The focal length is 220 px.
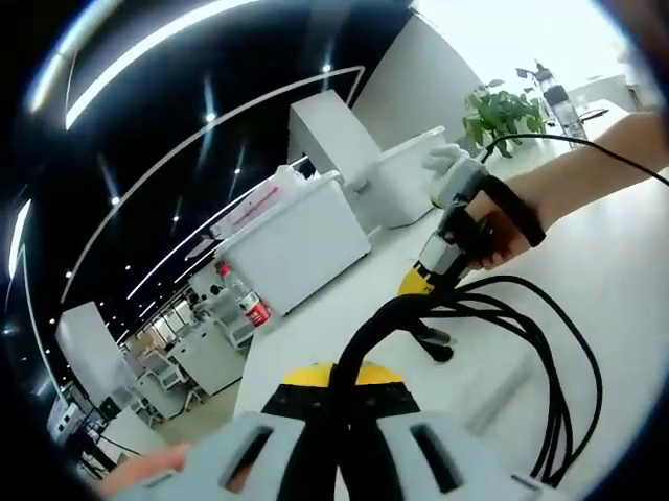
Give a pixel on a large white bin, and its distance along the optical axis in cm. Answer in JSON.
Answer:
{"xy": [296, 242], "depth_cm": 59.5}

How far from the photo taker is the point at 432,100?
2.248m

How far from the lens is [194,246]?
4.332m

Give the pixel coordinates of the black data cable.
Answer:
(570, 386)

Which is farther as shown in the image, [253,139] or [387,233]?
[253,139]

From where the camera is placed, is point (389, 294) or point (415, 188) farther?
point (415, 188)

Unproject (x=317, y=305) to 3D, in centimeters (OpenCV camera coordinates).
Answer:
(-6.5, 12.7, 54.3)

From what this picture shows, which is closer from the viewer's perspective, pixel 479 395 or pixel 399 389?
pixel 399 389

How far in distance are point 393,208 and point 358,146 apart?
7.915 ft

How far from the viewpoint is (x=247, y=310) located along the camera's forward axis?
54.7 cm

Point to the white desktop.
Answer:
(627, 271)

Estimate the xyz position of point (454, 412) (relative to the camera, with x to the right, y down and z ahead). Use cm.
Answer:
(8.2, 11.7, 11.7)

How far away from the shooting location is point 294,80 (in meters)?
2.241

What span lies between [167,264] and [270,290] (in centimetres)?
530.4

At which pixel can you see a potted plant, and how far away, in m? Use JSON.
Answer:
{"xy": [502, 108], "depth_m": 0.530}

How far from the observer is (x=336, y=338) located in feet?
1.097

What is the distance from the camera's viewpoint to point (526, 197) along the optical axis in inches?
5.25

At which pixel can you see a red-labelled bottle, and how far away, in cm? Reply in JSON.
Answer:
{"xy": [244, 301], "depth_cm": 54.4}

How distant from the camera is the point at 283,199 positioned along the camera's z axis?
1.946ft

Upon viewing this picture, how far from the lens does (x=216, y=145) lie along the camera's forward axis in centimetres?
260.5

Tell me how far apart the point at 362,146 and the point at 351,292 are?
8.995 ft

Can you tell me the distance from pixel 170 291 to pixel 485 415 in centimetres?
586.8
